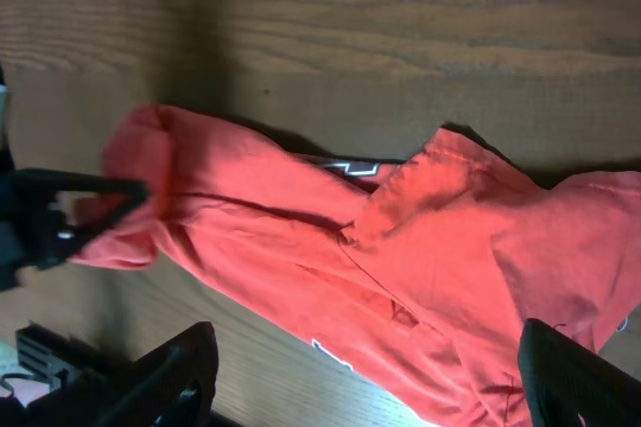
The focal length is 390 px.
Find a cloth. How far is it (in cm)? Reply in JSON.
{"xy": [401, 262], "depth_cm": 28.3}
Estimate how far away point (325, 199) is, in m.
0.321
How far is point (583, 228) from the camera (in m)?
0.224
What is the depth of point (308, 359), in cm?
37.8
